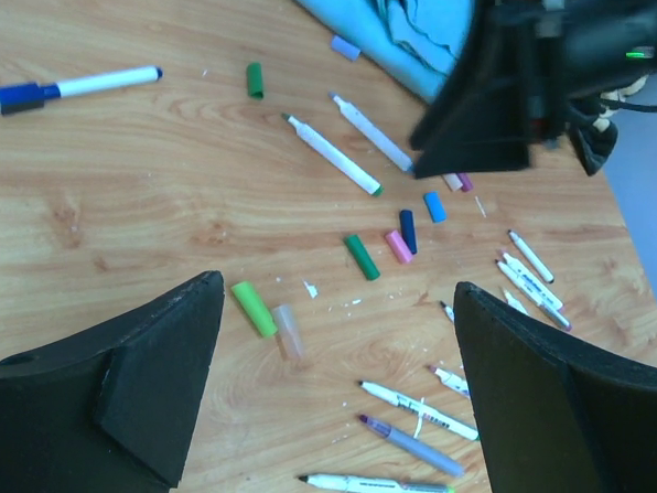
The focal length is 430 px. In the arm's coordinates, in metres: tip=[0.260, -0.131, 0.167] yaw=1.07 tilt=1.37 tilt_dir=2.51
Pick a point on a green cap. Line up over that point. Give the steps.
Green cap: pixel (245, 291)
Where the gripper would land: (202, 353)
Error right in the image: about 0.019 m
Error up in the image: about 0.042 m
Image right, in the arm's axes = (cos(yaw), sin(yaw)) = (cos(1.07), sin(1.07)) = (0.480, 0.877)
Image up, in the arm's axes = (-sin(yaw), cos(yaw)) = (-0.877, 0.480)
Move = error right * image right + error up * image up = 0.019 * (0.480, 0.877) + 0.042 * (-0.877, 0.480) = (-0.028, 0.037) m
Target = tip + move = (0.260, -0.131) + (-0.028, 0.037) = (0.232, -0.094) m
Distance to move = sqrt((-0.028)^2 + 0.037^2) = 0.046 m
Already lined up (within 0.02 m)? 0.046 >= 0.02, so no
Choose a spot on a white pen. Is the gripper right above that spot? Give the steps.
White pen: pixel (399, 399)
Where the gripper would land: (202, 353)
Error right in the image: about 0.155 m
Error up in the image: about -0.017 m
Image right, in the arm's axes = (cos(yaw), sin(yaw)) = (cos(1.07), sin(1.07)) = (0.480, 0.877)
Image up, in the arm's axes = (-sin(yaw), cos(yaw)) = (-0.877, 0.480)
Move = error right * image right + error up * image up = 0.155 * (0.480, 0.877) + (-0.017) * (-0.877, 0.480) = (0.089, 0.128) m
Target = tip + move = (0.260, -0.131) + (0.089, 0.128) = (0.349, -0.003) m
Distance to move = sqrt(0.089^2 + 0.128^2) = 0.156 m
Lined up (within 0.02 m)? 0.156 >= 0.02, so no
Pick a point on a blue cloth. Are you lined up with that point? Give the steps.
Blue cloth: pixel (404, 12)
Where the gripper would land: (202, 353)
Error right in the image: about 0.143 m
Error up in the image: about 0.368 m
Image right, in the arm's axes = (cos(yaw), sin(yaw)) = (cos(1.07), sin(1.07)) = (0.480, 0.877)
Image up, in the arm's axes = (-sin(yaw), cos(yaw)) = (-0.877, 0.480)
Move = error right * image right + error up * image up = 0.143 * (0.480, 0.877) + 0.368 * (-0.877, 0.480) = (-0.254, 0.302) m
Target = tip + move = (0.260, -0.131) + (-0.254, 0.302) = (0.006, 0.171) m
Distance to move = sqrt((-0.254)^2 + 0.302^2) = 0.395 m
Lined up (within 0.02 m)? 0.395 >= 0.02, so no
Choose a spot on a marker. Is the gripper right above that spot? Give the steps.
Marker: pixel (308, 135)
Where the gripper would land: (202, 353)
Error right in the image: about 0.057 m
Error up in the image: about 0.190 m
Image right, in the arm's axes = (cos(yaw), sin(yaw)) = (cos(1.07), sin(1.07)) = (0.480, 0.877)
Image up, in the arm's axes = (-sin(yaw), cos(yaw)) = (-0.877, 0.480)
Move = error right * image right + error up * image up = 0.057 * (0.480, 0.877) + 0.190 * (-0.877, 0.480) = (-0.139, 0.141) m
Target = tip + move = (0.260, -0.131) + (-0.139, 0.141) = (0.121, 0.010) m
Distance to move = sqrt((-0.139)^2 + 0.141^2) = 0.198 m
Lined up (within 0.02 m)? 0.198 >= 0.02, so no
